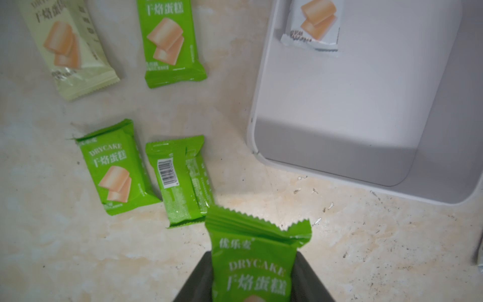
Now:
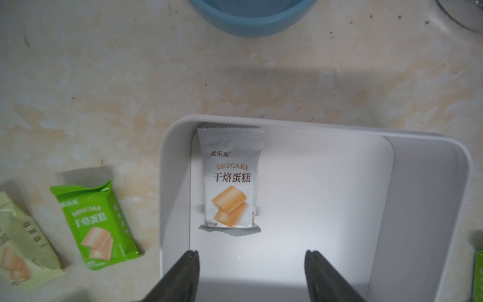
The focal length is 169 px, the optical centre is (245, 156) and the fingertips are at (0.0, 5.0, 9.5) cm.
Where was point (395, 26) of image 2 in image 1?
out of view
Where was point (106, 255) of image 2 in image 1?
[172, 58]
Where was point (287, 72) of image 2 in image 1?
out of view
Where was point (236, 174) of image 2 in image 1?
out of view
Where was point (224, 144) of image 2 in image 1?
out of view
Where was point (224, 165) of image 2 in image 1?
out of view
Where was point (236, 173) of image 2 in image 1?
out of view
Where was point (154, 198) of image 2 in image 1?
[229, 14]
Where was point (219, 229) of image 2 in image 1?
[303, 40]
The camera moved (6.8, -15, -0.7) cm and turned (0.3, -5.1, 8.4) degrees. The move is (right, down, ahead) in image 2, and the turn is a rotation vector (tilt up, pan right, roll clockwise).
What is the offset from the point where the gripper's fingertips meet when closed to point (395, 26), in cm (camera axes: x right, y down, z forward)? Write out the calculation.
In image 1: out of view, so can't triangulate
Depth by eye: about 13.3 cm
Right of the camera: about 11.8 cm
Down from the camera: about -9.6 cm
From the fingertips = (right, down, depth) - fingertips = (11.8, -9.6, 13.3) - (0.0, 5.0, 9.5) = (11.8, -14.6, 3.8) cm
Between the fingers? no
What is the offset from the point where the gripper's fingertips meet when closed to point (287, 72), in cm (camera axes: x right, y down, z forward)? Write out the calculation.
In image 1: out of view, so can't triangulate
Depth by eye: about 13.8 cm
Right of the camera: about 3.4 cm
Down from the camera: about -6.5 cm
From the fingertips = (right, down, depth) - fingertips = (3.4, -6.5, 13.8) - (0.0, 5.0, 9.5) = (3.4, -11.5, 4.3) cm
Between the fingers? no
